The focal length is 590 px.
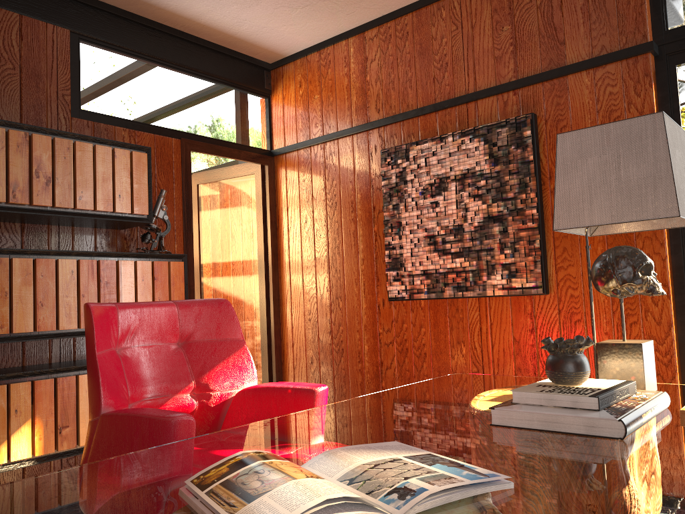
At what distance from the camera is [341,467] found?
3.21ft

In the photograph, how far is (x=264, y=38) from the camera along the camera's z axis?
12.2ft

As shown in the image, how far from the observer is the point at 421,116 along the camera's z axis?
331cm

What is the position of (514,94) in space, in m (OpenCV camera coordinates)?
(0.86, -0.81, 2.96)

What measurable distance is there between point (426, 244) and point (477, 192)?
0.39 meters

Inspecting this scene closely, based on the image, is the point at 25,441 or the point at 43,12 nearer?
the point at 25,441

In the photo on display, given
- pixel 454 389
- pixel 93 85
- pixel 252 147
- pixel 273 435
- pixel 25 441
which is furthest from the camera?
pixel 252 147

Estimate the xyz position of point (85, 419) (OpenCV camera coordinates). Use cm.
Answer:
(-114, 72, 263)

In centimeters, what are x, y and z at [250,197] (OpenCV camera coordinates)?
(-64, -41, 412)

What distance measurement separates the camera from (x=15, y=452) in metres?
2.40

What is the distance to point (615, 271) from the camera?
5.34ft

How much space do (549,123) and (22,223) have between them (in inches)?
100

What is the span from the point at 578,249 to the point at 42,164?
2.43 metres

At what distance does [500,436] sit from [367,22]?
2939 mm

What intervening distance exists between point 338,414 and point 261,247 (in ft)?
8.62

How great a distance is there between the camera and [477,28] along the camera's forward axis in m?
3.10

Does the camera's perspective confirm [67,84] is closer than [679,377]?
No

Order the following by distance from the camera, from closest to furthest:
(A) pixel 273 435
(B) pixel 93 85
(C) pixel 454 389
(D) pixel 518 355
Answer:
(A) pixel 273 435 → (C) pixel 454 389 → (D) pixel 518 355 → (B) pixel 93 85

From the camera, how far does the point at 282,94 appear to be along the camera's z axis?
4.05 metres

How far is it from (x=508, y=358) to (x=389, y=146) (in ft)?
4.49

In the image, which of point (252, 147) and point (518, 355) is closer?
point (518, 355)

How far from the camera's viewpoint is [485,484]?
868mm

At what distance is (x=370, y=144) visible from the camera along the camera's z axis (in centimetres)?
354
